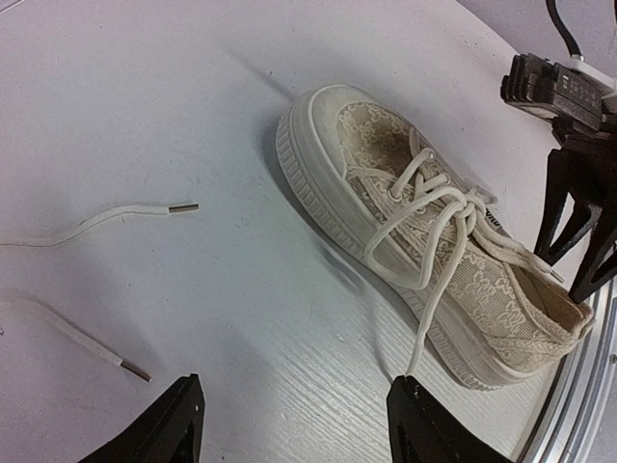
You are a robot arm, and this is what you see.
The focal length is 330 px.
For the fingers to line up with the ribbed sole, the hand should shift 2 millimetres to the right.
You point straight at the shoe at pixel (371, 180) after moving 38 millimetres to the right and 33 millimetres up.
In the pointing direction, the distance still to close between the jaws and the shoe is 108 millimetres.
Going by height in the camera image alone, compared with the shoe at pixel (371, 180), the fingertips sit lower.
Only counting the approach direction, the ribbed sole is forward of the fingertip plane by 127 millimetres.
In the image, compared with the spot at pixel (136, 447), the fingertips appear higher.
